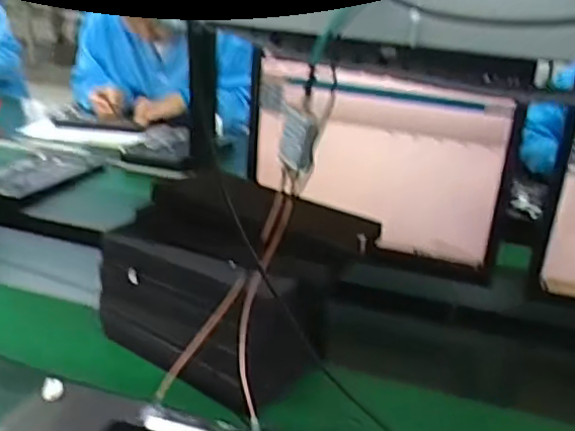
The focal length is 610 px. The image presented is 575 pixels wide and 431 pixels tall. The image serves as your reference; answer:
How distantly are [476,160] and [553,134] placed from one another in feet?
0.320

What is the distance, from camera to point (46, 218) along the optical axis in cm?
121.4

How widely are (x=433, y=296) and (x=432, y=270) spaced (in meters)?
0.040

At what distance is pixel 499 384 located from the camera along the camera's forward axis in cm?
84.9

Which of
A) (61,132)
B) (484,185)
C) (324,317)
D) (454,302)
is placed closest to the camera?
(324,317)

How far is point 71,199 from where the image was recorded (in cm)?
125.5

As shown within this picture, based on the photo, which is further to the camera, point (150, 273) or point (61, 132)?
point (61, 132)

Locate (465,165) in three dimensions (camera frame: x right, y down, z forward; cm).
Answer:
(23.2, -6.5, 78.9)

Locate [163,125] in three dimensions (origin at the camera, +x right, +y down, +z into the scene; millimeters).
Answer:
(-304, -220, 1523)

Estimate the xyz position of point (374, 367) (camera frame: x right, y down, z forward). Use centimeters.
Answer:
(13.5, 23.7, 94.6)

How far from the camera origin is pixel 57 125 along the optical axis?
153.0 centimetres

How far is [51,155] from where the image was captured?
130.9 cm

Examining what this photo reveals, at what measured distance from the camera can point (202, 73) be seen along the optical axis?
1.200 metres

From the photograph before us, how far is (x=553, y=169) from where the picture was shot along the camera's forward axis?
2.400ft

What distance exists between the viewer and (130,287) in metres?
0.733

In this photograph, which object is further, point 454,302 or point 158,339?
point 454,302

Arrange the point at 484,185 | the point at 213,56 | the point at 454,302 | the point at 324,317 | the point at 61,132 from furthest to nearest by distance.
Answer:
1. the point at 61,132
2. the point at 213,56
3. the point at 454,302
4. the point at 484,185
5. the point at 324,317

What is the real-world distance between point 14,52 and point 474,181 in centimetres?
156.8

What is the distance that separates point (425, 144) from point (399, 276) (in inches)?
8.28

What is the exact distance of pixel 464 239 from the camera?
0.820 metres

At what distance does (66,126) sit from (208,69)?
1.717ft

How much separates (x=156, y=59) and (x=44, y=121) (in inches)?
12.53
